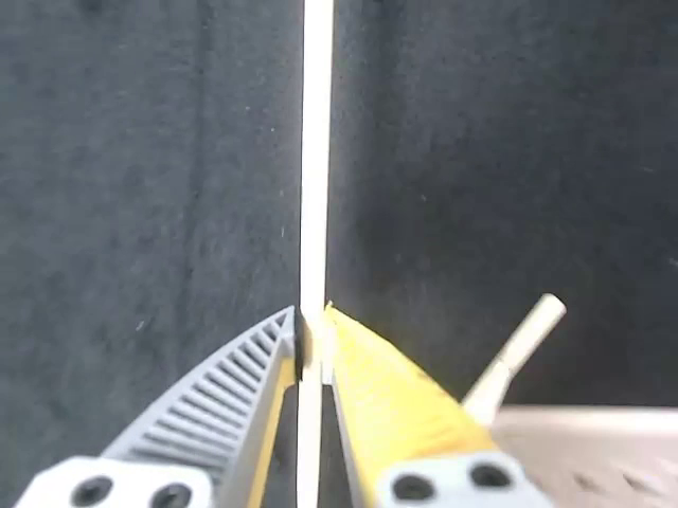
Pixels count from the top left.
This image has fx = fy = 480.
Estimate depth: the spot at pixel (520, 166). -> 14.6 cm.
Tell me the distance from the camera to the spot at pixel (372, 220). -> 15.1 cm.
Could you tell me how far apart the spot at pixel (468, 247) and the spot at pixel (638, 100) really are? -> 6.4 cm.
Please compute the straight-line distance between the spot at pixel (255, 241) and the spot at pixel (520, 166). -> 8.5 cm.
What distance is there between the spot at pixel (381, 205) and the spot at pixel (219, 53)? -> 6.5 cm.
